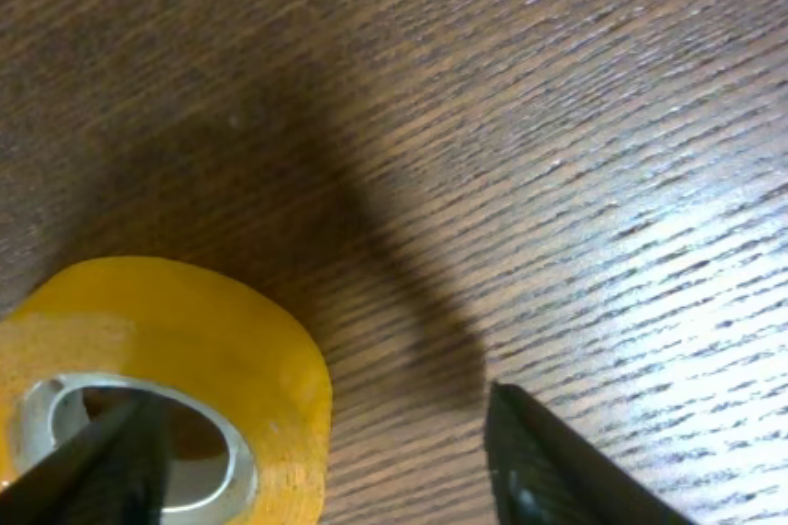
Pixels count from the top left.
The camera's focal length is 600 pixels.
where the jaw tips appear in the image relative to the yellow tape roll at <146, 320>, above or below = below
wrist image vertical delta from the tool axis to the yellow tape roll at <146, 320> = up 2.1cm
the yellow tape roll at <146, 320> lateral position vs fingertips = left 2.5cm
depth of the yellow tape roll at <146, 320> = 8.2cm
